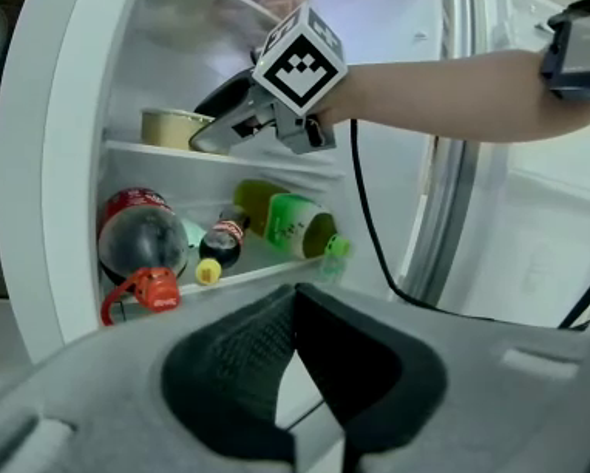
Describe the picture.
A person's arm with a gripper device reaches toward a round beige container on a shelf, with several drink bottles lying on the shelf below and black gripper fingers in the foreground.
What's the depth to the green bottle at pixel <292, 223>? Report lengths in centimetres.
42.5
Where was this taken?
At an open fridge
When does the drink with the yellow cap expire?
Can't tell from the photo
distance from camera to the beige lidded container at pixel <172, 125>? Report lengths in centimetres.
23.1
